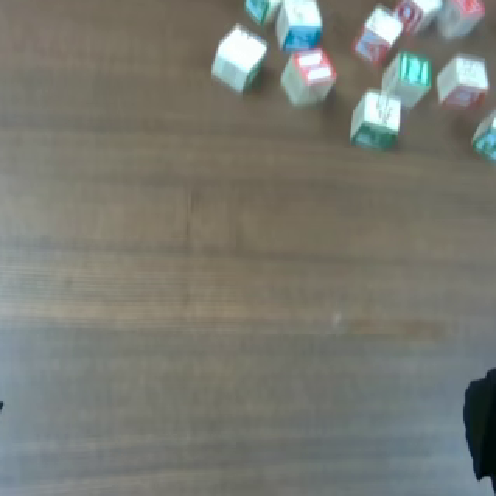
If a tool must reach the red-faced cube at (462, 13) from the side facing the pale wooden cube at (241, 52), is that left or right, from the camera's view?
Options: right | left
left
To widen the gap between the pale wooden cube at (241, 52) and the red-faced cube at (462, 13) by moving only the pale wooden cube at (241, 52), should it be shoved right or left in the image?
Options: left | right
left
